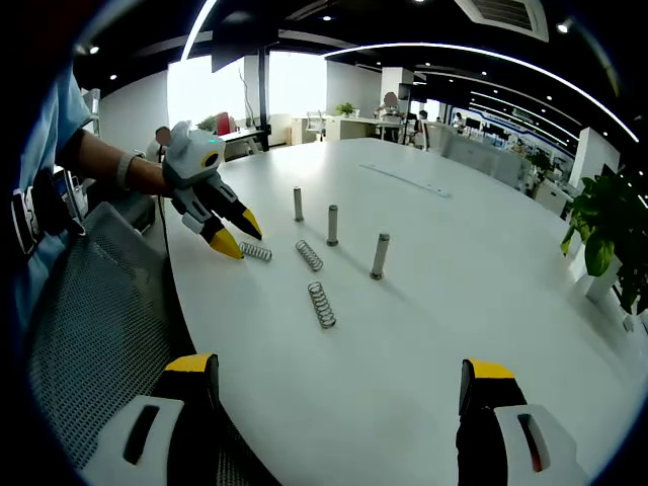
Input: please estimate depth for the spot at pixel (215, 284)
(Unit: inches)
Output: I'd estimate 9.3 inches.
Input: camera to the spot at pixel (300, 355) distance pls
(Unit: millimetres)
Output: It's roughly 176 millimetres from the lens.
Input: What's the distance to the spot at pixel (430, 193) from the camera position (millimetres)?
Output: I'd estimate 482 millimetres.
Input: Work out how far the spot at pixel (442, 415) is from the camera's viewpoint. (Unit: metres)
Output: The spot at pixel (442, 415) sits about 0.126 metres away.
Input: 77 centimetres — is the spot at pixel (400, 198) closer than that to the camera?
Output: Yes
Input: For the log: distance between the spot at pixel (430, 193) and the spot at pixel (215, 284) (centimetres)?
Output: It comes to 49.9 centimetres.
